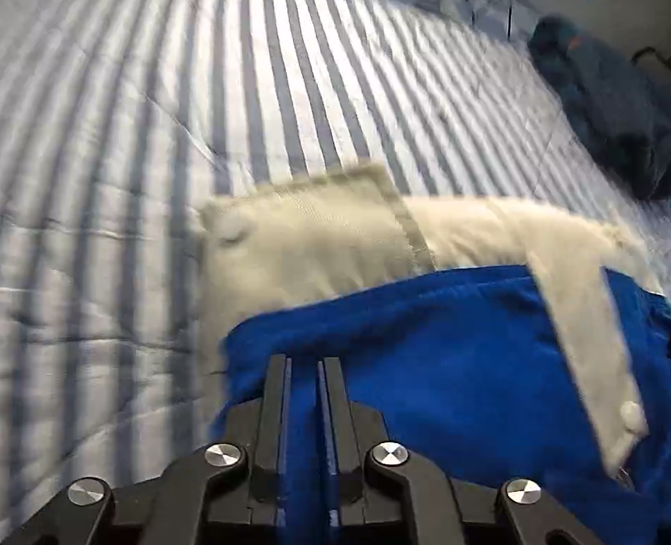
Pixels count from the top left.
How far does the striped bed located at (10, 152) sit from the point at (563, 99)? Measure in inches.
about 20.7 inches
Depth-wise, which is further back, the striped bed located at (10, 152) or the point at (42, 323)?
the striped bed located at (10, 152)
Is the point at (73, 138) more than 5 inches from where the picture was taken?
yes
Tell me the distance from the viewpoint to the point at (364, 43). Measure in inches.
about 13.1 inches
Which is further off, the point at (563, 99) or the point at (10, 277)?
the point at (563, 99)
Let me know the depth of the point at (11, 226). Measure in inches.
about 6.0 inches
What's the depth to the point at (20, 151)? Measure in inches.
about 6.7 inches
